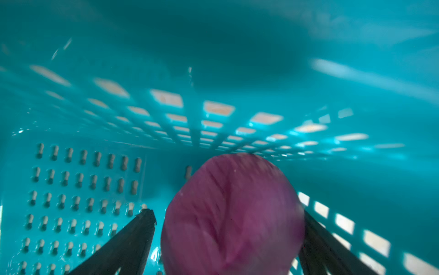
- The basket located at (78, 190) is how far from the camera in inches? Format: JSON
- {"answer_in": 4.2}
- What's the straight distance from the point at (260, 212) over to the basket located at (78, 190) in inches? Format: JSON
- {"answer_in": 4.8}
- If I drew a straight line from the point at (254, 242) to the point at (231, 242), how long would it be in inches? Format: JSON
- {"answer_in": 0.4}
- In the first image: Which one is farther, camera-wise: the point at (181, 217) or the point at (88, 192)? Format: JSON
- {"answer": "point at (88, 192)"}
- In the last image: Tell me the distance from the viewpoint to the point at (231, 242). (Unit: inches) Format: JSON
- {"answer_in": 2.5}
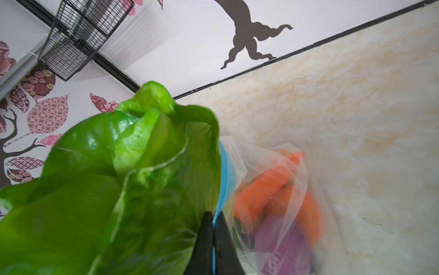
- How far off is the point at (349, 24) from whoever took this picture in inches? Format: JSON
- {"answer_in": 15.2}
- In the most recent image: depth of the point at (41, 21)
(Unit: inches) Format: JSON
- {"answer_in": 21.7}
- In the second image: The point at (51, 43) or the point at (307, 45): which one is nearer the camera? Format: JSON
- {"answer": "point at (307, 45)"}
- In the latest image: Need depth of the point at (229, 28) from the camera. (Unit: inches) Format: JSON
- {"answer_in": 18.6}
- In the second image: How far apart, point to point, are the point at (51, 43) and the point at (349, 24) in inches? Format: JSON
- {"answer_in": 36.9}
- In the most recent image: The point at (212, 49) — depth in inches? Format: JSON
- {"answer_in": 21.3}
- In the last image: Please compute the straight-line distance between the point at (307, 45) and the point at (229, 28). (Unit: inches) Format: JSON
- {"answer_in": 9.3}
